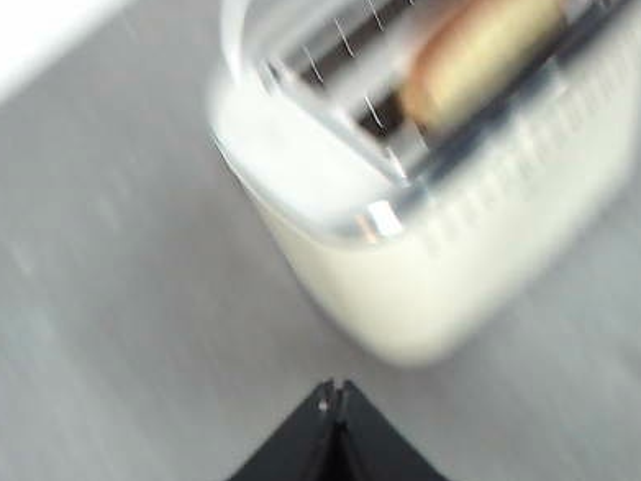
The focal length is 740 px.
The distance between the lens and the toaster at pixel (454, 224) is 39 cm.
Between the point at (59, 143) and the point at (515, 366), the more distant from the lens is the point at (59, 143).
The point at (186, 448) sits 52 cm from the camera.
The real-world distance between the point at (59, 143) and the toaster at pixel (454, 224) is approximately 46 cm.
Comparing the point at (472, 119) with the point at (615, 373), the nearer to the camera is the point at (472, 119).
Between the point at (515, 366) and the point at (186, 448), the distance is 23 cm.
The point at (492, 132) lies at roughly 37 cm from the camera.
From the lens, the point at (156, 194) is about 65 cm away.
